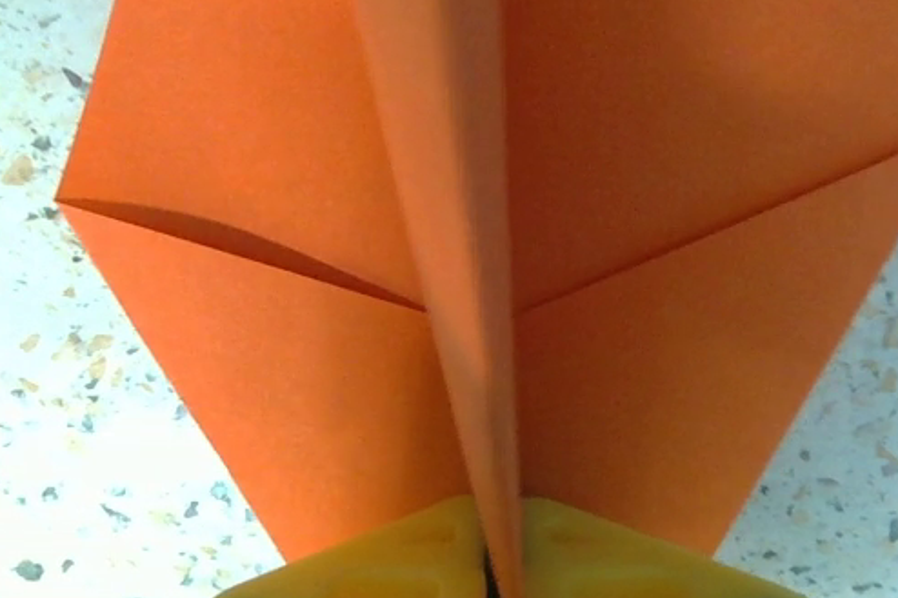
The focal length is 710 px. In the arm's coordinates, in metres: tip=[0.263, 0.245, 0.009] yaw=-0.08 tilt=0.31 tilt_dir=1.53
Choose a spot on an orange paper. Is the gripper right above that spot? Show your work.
Orange paper: pixel (508, 153)
Going straight down, the gripper lands at: (502, 533)
Error right in the picture ≈ 0.001 m
Error up in the picture ≈ 0.049 m
Picture right, in the arm's axes = (cos(yaw), sin(yaw)) = (cos(-0.08), sin(-0.08)) = (0.997, -0.080)
Picture up, in the arm's axes = (-sin(yaw), cos(yaw)) = (0.080, 0.997)
Move = error right × picture right + error up × picture up = 0.001 × (0.997, -0.080) + 0.049 × (0.080, 0.997) = (0.005, 0.049) m
New position = tip + move = (0.263, 0.245) + (0.005, 0.049) = (0.268, 0.294) m
Length of the move = √(0.005² + 0.049²) = 0.049 m
Lined up (within 0.02 m)? 0.049 ≥ 0.02, so no
